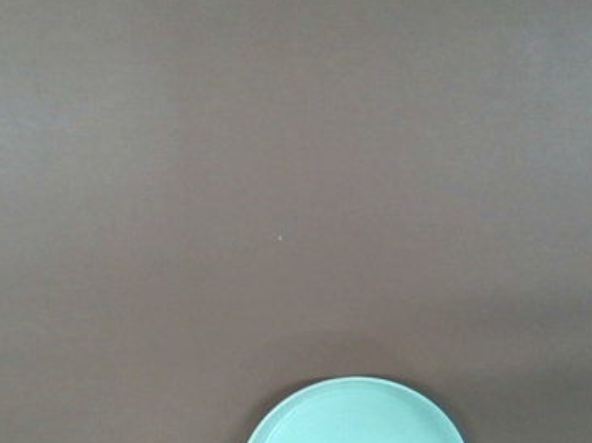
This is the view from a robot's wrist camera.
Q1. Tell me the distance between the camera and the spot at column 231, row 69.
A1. Depth: 0.517 metres.

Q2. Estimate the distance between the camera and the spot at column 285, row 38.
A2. 0.518 metres, roughly.

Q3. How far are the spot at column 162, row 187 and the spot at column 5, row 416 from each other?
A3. They're about 0.244 metres apart.

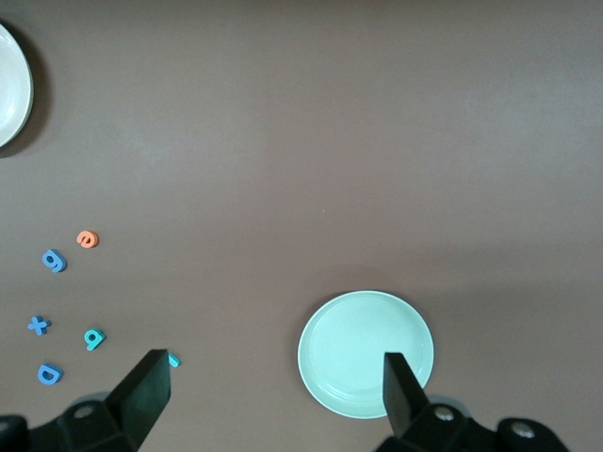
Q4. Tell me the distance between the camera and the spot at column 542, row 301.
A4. Depth: 0.539 metres.

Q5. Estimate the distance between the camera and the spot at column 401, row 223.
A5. 0.530 metres, roughly.

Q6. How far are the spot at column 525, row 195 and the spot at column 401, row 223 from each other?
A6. They're about 0.181 metres apart.

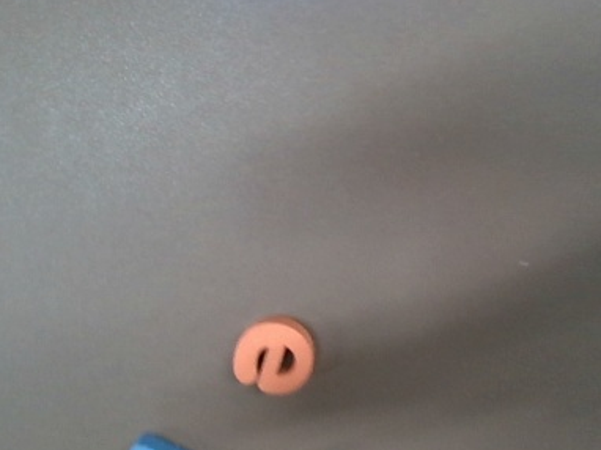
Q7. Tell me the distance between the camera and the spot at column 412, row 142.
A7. Depth: 0.190 metres.

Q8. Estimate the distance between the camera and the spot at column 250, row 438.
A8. 0.213 metres, roughly.

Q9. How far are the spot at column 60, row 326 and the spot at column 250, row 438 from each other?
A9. They're about 0.076 metres apart.

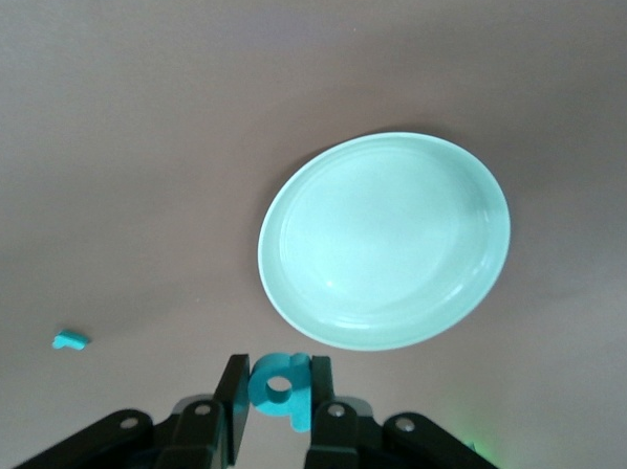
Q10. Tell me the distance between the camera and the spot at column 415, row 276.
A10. Depth: 0.358 metres.

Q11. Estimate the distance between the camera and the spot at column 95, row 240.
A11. 0.327 metres, roughly.

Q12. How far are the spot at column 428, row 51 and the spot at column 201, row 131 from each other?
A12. They're about 0.166 metres apart.

